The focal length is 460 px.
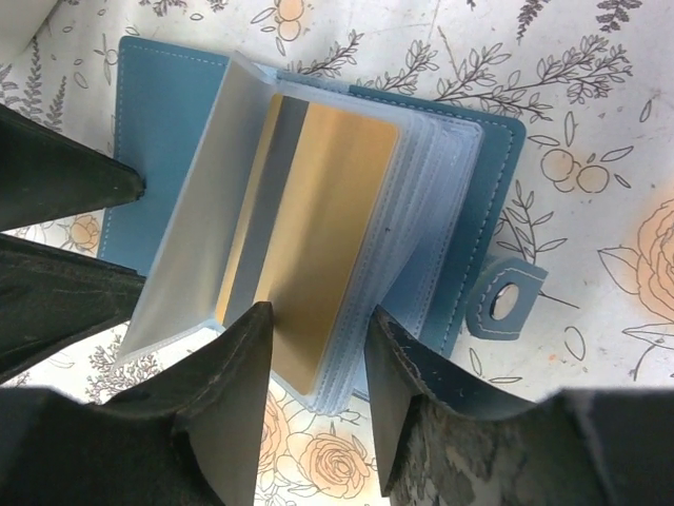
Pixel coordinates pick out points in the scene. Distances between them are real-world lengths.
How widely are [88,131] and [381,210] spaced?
150mm

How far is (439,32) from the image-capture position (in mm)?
145

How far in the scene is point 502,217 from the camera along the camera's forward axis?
145 millimetres

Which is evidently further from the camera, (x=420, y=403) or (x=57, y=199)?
(x=57, y=199)

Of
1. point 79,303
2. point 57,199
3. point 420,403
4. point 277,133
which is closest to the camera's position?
point 420,403

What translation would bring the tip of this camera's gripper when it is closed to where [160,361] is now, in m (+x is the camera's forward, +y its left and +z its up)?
(0.052, 0.073, -0.028)

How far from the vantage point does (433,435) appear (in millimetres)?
61

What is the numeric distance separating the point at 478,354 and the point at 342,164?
7.7cm

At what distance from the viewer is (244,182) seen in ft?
0.512

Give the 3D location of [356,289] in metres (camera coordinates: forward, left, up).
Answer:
(0.137, -0.006, -0.011)

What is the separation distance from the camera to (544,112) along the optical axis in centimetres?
13.7

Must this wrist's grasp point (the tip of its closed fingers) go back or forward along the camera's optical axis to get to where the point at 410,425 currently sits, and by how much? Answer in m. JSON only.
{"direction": "back", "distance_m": 0.076}

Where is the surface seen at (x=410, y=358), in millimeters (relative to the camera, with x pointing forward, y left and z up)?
(96, -15, -22)

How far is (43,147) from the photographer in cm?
16.3

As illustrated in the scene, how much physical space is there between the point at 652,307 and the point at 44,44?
262 millimetres

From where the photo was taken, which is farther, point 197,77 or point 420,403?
point 197,77

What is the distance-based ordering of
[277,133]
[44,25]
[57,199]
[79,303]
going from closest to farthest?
[79,303] → [277,133] → [57,199] → [44,25]

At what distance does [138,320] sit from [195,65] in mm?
104

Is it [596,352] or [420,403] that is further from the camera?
[596,352]

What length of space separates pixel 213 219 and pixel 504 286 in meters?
0.096

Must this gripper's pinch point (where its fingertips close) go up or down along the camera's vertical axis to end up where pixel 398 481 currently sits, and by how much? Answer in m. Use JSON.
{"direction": "down", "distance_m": 0.022}

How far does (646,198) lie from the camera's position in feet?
0.429

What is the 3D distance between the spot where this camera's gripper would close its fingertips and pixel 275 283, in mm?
18

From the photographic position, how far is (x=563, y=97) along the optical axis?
5.32 inches

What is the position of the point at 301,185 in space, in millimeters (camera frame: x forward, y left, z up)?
(144, 11, 21)

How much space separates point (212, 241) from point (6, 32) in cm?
14.4

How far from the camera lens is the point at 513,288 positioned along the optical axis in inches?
5.73
